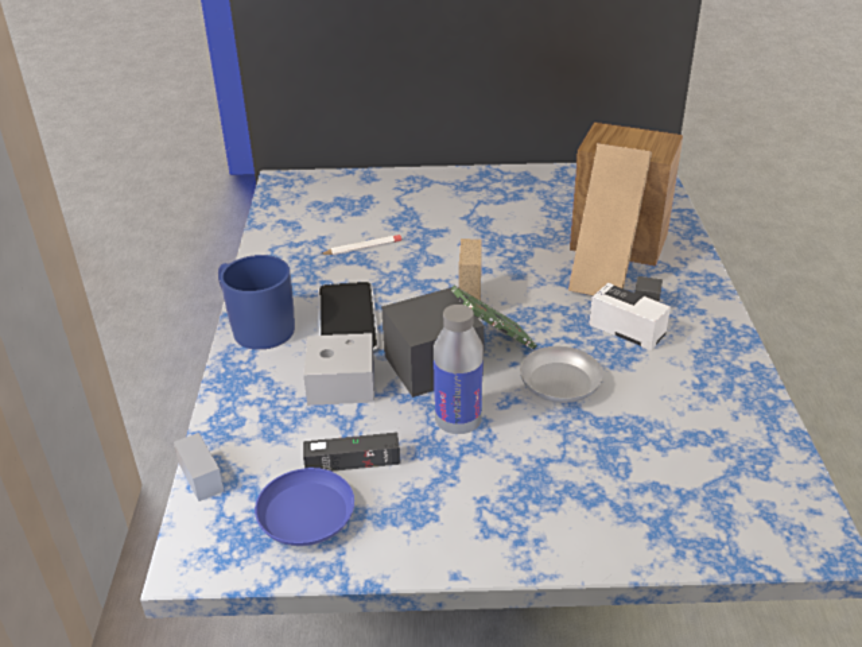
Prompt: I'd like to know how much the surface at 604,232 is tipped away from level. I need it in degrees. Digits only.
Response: 58

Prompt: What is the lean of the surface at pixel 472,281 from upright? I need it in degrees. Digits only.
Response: 0

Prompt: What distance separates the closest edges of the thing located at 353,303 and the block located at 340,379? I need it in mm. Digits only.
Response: 14

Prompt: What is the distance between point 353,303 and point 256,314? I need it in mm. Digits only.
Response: 142

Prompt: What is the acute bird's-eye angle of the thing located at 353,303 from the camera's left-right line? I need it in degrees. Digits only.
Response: 84

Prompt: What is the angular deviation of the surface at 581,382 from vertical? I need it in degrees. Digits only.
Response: 90

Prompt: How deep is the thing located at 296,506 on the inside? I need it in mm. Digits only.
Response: 13

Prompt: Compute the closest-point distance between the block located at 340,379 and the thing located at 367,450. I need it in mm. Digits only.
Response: 78

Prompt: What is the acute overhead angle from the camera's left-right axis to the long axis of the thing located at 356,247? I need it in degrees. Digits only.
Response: 20

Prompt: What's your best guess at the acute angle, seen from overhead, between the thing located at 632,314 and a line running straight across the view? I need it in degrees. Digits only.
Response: 39

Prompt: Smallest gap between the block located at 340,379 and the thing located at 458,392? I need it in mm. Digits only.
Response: 72

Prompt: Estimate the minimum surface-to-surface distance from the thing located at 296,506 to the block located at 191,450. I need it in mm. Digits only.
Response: 45

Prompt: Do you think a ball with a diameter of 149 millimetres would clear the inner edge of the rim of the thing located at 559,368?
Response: no

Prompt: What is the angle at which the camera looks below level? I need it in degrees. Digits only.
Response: 37

